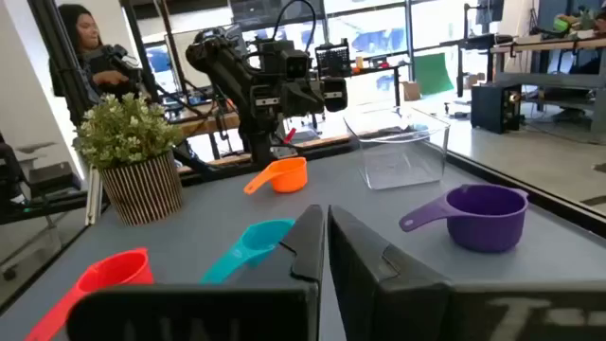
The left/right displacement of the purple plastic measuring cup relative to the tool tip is 21.2 centimetres to the right.
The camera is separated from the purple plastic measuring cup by 39.1 centimetres.
